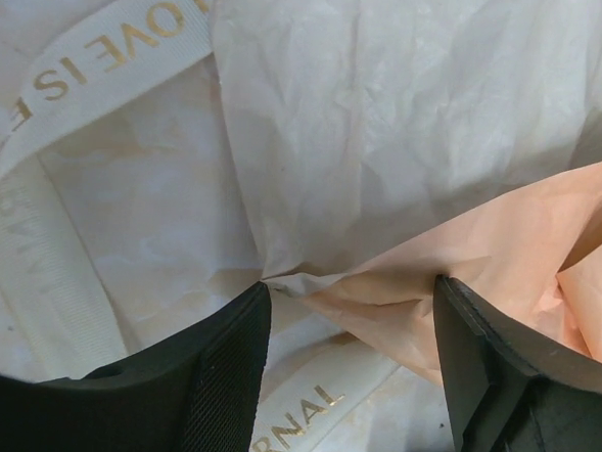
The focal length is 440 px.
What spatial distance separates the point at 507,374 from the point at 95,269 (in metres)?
0.122

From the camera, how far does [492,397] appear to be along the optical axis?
83mm

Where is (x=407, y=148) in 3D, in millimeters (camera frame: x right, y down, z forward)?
(37, -27, 152)

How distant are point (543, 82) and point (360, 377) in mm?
128

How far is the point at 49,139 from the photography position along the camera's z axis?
0.135 meters

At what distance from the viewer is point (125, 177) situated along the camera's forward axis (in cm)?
14.1

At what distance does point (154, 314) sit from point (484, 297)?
0.115 m

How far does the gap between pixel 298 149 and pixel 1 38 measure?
3.34 inches

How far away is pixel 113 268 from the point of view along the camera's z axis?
0.475ft

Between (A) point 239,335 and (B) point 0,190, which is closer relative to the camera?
(A) point 239,335

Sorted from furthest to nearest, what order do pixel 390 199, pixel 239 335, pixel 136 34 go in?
pixel 390 199 > pixel 136 34 > pixel 239 335

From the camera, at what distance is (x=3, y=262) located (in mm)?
139

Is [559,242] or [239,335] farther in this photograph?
[559,242]

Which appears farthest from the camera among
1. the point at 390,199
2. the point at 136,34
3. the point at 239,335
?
the point at 390,199

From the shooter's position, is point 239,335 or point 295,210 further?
point 295,210

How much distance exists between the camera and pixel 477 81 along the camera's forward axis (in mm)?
150

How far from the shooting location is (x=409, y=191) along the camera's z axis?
15.5 cm

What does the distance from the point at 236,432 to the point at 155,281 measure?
0.199 ft

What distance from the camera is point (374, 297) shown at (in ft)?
0.497

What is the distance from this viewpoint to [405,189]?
155 millimetres

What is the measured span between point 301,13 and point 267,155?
45 millimetres

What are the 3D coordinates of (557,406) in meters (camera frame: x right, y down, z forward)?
(0.035, 0.024, 0.055)

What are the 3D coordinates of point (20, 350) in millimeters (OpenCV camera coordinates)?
(-84, 38, 144)
